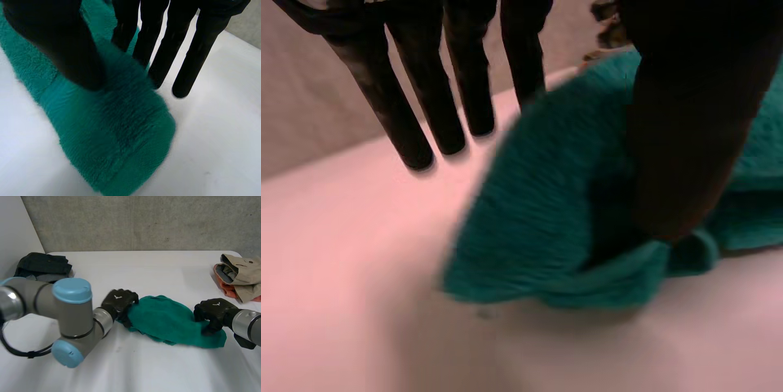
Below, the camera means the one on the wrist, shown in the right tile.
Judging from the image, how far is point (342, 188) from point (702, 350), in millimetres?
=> 392 millimetres
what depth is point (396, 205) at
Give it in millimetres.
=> 315 millimetres
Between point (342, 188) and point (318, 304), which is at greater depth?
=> point (342, 188)
